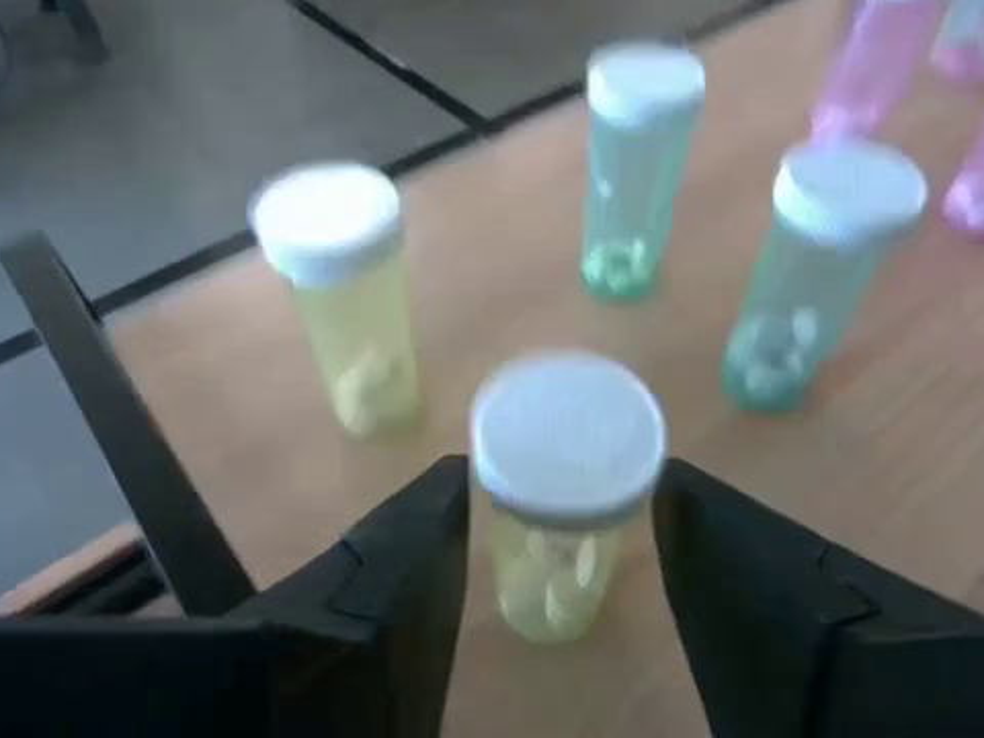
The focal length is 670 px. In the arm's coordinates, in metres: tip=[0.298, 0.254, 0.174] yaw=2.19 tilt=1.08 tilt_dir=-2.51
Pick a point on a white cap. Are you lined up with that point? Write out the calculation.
White cap: at (566, 493)
Going straight down, the gripper lands at: (574, 490)
Offset right in the image ~ -0.003 m
Offset up in the image ~ -0.013 m
Image right, in the arm's axes = (cos(yaw), sin(yaw)) = (cos(2.19), sin(2.19)) = (-0.580, 0.814)
Image up, in the arm's axes = (-sin(yaw), cos(yaw)) = (-0.814, -0.580)
Move = offset right * image right + offset up * image up = -0.003 * (-0.580, 0.814) + (-0.013) * (-0.814, -0.580) = (0.012, 0.005) m
Target = tip + move = (0.298, 0.254) + (0.012, 0.005) = (0.310, 0.259) m
Length of the move = sqrt(0.012**2 + 0.005**2) = 0.013 m
Lined up (within 0.02 m)? 0.013 < 0.02, so yes
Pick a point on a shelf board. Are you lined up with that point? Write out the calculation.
Shelf board: at (962, 411)
Going straight down, the gripper lands at: (574, 490)
Offset right in the image ~ 0.104 m
Offset up in the image ~ 0.046 m
Image right, in the arm's axes = (cos(yaw), sin(yaw)) = (cos(2.19), sin(2.19)) = (-0.580, 0.814)
Image up, in the arm's axes = (-sin(yaw), cos(yaw)) = (-0.814, -0.580)
Move = offset right * image right + offset up * image up = 0.104 * (-0.580, 0.814) + 0.046 * (-0.814, -0.580) = (-0.098, 0.058) m
Target = tip + move = (0.298, 0.254) + (-0.098, 0.058) = (0.200, 0.312) m
Length of the move = sqrt((-0.098)**2 + 0.058**2) = 0.114 m
Lined up (within 0.02 m)? 0.114 >= 0.02, so no
